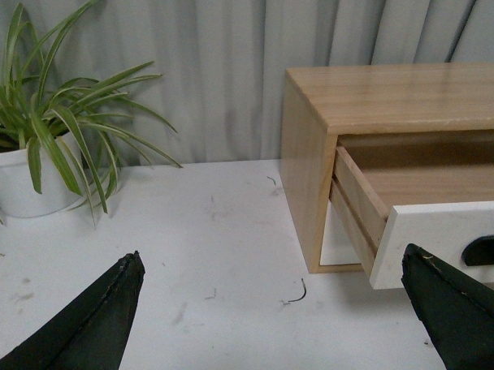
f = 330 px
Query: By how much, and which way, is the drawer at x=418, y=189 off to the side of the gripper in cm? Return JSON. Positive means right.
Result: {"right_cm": 20}
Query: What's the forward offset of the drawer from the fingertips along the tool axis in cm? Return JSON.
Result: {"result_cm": 22}
